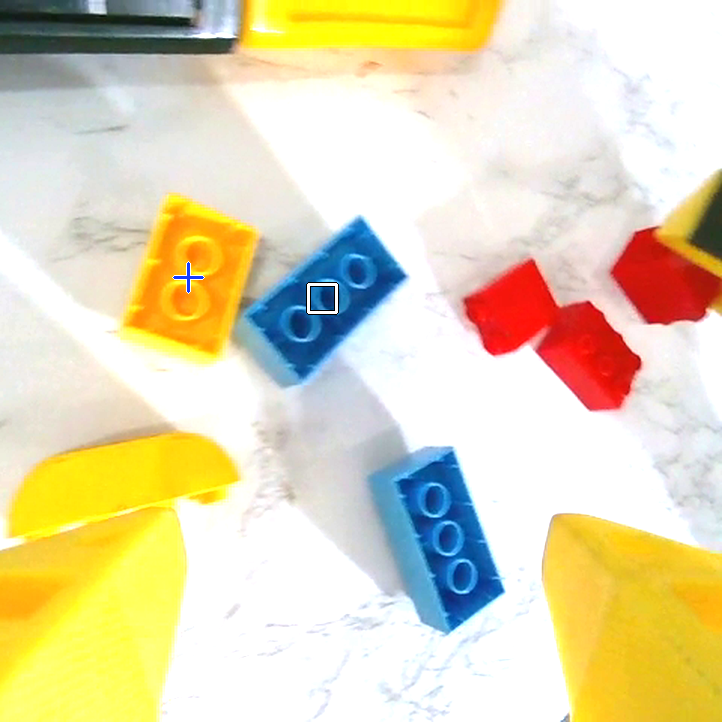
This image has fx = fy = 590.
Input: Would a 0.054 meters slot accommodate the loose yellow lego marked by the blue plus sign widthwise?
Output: yes
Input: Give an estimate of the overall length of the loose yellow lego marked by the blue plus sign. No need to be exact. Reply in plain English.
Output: It comes to about 0.05 meters.
